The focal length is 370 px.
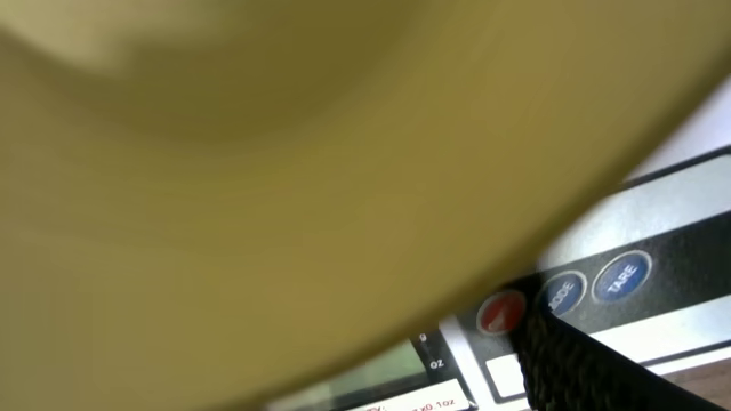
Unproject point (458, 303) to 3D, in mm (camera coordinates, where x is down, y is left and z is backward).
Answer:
(24, -22, -92)

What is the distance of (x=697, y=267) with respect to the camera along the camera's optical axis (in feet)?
0.278

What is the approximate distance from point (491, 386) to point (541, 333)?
26 mm

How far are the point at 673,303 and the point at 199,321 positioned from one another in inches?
4.41

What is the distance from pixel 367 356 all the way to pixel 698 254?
83 millimetres

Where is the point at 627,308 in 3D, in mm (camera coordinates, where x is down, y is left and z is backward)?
(25, -64, -90)

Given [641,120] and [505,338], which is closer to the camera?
[641,120]

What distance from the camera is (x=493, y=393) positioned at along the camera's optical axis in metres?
0.105

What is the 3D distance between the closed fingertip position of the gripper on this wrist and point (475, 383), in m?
0.036

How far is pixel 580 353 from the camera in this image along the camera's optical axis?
0.073 metres

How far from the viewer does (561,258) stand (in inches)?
3.37

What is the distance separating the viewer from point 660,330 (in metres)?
0.093

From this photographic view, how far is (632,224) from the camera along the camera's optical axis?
8.1 cm

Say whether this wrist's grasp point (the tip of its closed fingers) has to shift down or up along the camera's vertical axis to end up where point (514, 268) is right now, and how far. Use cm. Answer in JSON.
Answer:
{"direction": "up", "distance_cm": 1.9}

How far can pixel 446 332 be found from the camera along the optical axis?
0.316 feet

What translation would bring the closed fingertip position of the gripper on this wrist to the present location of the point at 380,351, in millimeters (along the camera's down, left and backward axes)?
(6, -4, -5)

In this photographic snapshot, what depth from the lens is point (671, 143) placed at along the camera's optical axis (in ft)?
0.245

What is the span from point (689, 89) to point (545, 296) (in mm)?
52

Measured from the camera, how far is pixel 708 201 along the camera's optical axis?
7.8 centimetres

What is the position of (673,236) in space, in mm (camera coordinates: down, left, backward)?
(7, -68, -82)

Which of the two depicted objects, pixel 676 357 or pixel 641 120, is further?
pixel 676 357

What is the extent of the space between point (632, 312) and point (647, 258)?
0.051 feet
